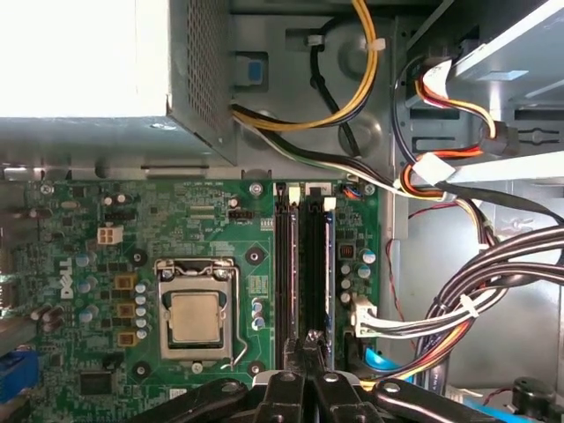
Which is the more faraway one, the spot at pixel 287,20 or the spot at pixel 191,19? spot at pixel 287,20
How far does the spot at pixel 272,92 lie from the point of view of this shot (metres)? 0.233
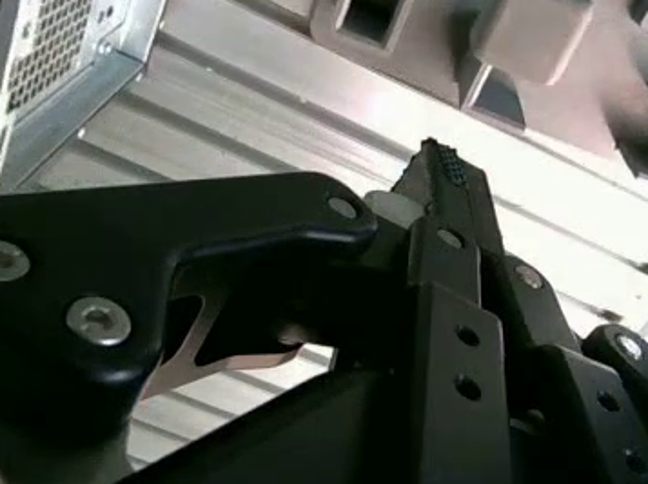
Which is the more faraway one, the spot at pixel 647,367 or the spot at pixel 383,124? spot at pixel 383,124
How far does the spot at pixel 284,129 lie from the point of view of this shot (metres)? 0.392
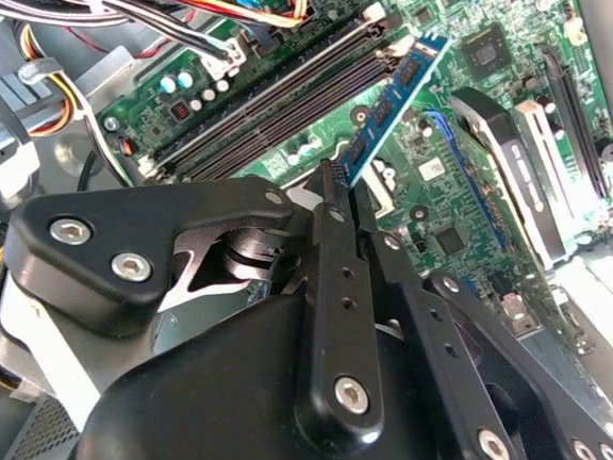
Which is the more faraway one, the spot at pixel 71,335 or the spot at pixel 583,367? spot at pixel 583,367
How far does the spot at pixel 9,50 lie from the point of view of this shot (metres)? 0.209
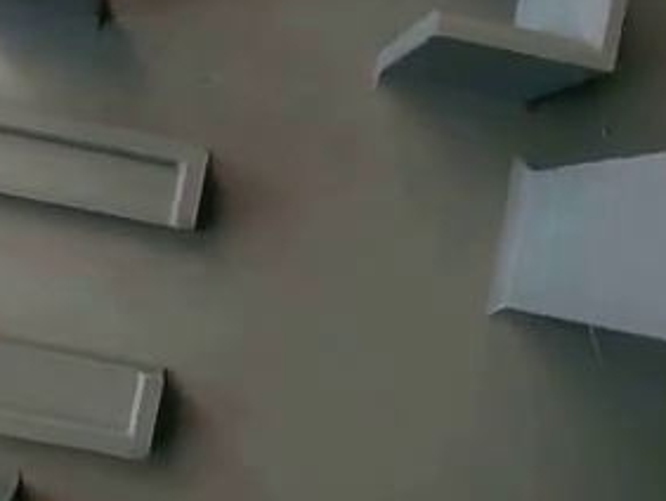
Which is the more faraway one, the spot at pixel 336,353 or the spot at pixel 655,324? spot at pixel 336,353
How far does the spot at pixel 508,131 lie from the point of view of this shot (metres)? 0.211
